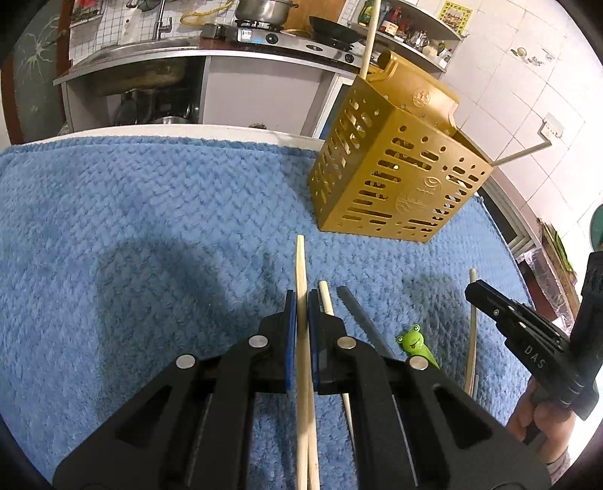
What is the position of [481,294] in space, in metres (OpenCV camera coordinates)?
(0.155, 0.047, 0.151)

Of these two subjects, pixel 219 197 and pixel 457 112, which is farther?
pixel 457 112

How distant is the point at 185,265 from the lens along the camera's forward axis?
6.00 inches

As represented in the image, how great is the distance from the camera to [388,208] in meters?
0.20

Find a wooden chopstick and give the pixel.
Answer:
(302,264)

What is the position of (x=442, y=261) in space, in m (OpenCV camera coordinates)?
(0.179, 0.027, 0.254)

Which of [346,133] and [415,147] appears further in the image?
[346,133]

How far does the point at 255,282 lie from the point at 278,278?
0.02m

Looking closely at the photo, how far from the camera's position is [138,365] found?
0.336 feet

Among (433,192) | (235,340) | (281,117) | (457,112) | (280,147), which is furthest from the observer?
(457,112)

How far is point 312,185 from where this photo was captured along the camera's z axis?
0.24 metres

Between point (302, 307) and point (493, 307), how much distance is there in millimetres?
159

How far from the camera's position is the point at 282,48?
73.6 centimetres

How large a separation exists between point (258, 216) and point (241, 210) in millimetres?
17

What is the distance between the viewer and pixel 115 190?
163 millimetres

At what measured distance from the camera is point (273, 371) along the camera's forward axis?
6.6 centimetres

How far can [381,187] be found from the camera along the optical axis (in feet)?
0.59

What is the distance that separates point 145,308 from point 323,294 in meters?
0.13
